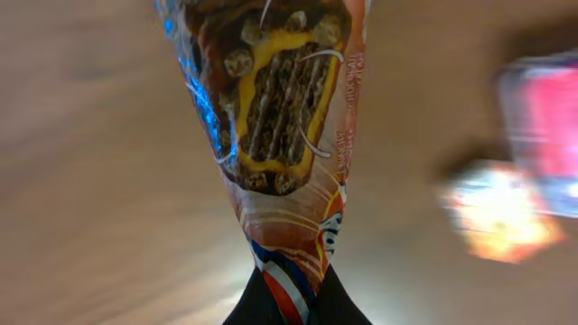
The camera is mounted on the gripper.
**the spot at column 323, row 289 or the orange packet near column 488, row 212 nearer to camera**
spot at column 323, row 289

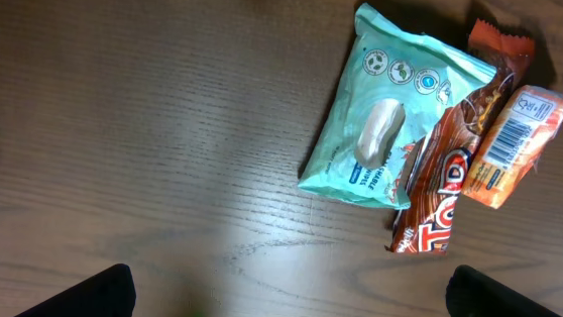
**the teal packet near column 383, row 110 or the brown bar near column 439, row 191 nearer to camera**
teal packet

